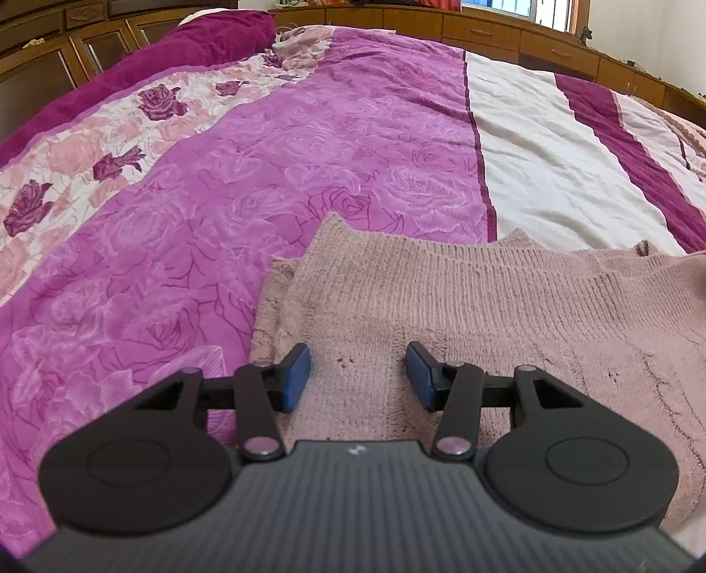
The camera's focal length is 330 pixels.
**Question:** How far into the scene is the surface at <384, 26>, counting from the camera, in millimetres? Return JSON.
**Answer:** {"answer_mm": 1663}

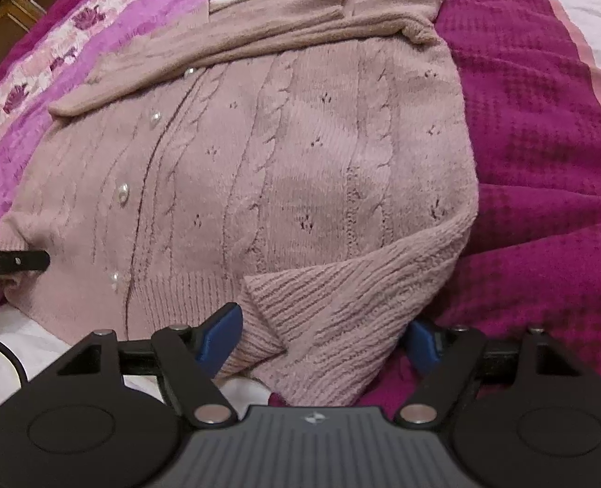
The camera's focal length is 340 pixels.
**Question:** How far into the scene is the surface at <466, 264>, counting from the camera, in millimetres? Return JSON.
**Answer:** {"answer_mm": 137}

